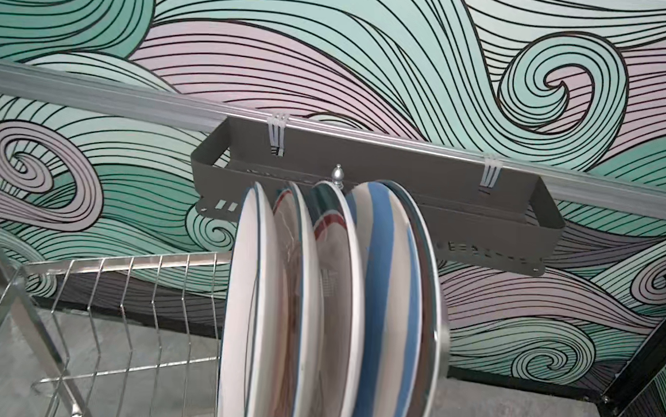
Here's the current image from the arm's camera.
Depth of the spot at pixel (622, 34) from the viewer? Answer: Approximately 16.5 inches
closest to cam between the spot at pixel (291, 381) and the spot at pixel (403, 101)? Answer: The spot at pixel (291, 381)
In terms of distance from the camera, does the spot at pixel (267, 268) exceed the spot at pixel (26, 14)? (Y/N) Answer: N
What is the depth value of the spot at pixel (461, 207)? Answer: Approximately 19.8 inches
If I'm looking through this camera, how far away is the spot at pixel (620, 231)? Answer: Approximately 20.8 inches
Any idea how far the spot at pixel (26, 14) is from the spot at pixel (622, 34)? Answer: Approximately 27.2 inches
